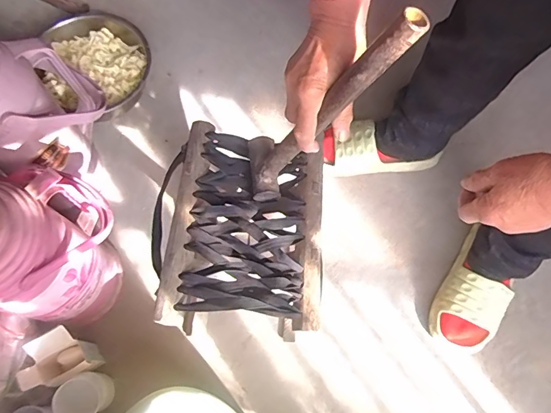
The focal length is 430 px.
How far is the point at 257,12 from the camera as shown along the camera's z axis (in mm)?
1024

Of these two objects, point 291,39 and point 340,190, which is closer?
point 340,190

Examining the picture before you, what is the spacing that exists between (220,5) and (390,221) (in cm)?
64.7

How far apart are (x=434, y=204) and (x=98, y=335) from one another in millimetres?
671

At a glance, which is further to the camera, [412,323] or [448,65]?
[412,323]

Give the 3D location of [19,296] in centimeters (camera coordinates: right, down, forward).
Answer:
(-31.3, 11.0, 52.6)

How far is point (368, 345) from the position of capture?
2.556ft

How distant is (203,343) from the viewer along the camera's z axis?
75.0cm

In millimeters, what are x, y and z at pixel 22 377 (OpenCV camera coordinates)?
(-374, 254, 638)

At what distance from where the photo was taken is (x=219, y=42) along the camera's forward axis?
39.50 inches

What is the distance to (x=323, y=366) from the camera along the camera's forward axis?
747 mm

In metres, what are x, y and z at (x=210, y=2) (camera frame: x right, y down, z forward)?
(-0.156, -0.486, 1.030)

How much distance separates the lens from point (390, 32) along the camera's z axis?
35.1cm

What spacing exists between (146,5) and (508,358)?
3.476 ft

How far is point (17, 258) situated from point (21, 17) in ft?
2.46

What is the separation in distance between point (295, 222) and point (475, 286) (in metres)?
0.38

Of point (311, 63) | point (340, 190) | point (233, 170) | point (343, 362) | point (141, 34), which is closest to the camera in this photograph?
point (311, 63)

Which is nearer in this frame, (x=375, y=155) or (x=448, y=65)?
(x=448, y=65)

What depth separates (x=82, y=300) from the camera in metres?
0.66

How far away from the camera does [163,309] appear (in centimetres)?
51.1

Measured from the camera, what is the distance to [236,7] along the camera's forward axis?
3.380 feet

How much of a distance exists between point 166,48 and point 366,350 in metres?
0.77

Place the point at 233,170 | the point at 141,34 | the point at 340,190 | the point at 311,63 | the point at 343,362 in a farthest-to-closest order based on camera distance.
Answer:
the point at 141,34
the point at 340,190
the point at 343,362
the point at 233,170
the point at 311,63
